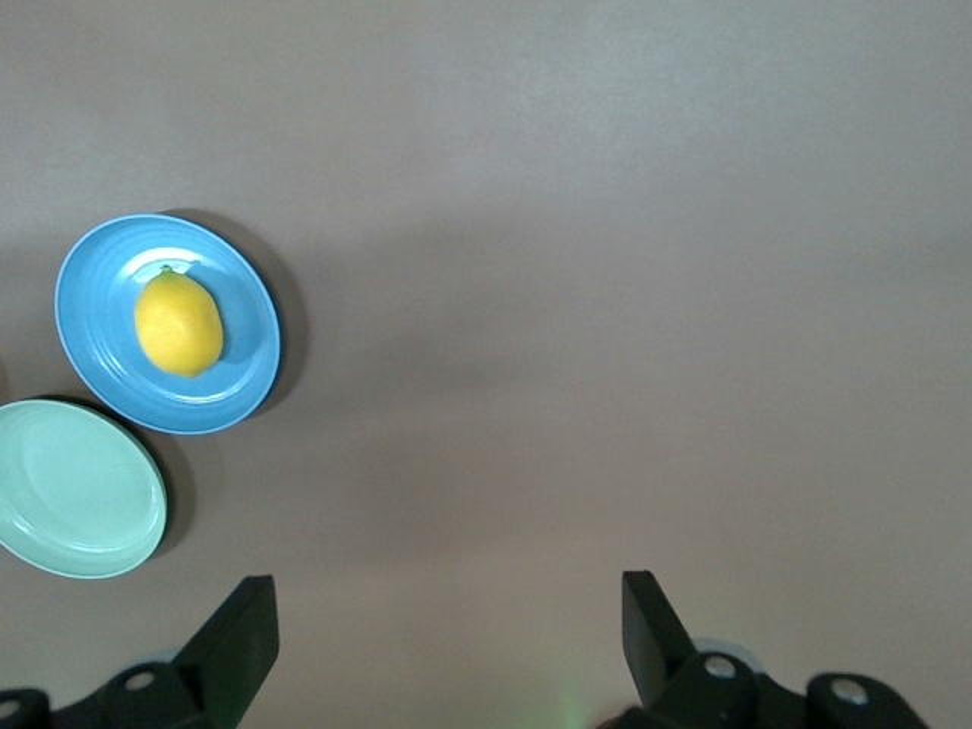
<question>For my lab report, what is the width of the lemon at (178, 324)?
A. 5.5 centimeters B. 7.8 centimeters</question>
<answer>B</answer>
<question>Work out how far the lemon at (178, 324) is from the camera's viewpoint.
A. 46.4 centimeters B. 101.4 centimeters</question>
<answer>A</answer>
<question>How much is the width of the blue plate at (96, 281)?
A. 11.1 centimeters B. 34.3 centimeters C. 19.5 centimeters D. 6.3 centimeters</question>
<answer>C</answer>
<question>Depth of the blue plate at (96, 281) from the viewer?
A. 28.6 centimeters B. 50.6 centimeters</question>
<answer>B</answer>
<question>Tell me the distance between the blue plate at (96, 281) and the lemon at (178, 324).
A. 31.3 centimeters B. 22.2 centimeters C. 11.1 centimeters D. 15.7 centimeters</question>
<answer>C</answer>
